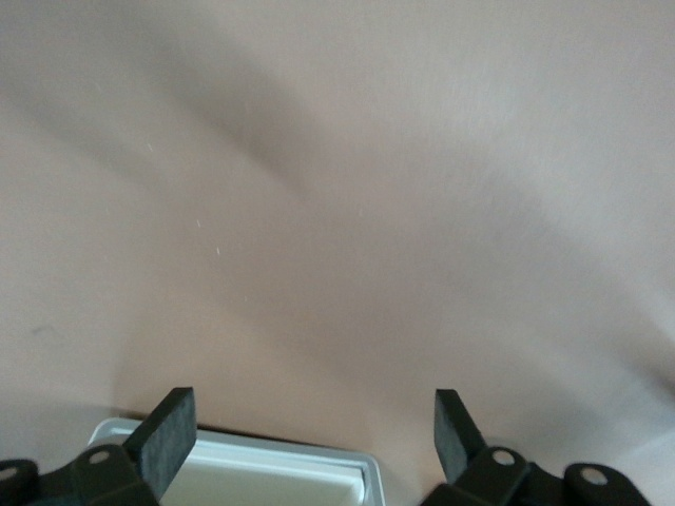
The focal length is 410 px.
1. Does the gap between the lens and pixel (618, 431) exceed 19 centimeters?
yes
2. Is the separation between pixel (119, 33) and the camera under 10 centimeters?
no
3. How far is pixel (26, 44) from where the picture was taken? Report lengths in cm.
22.8
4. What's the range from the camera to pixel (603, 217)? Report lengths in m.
0.304
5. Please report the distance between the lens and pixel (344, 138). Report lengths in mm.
264
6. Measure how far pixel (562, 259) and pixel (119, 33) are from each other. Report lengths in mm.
340
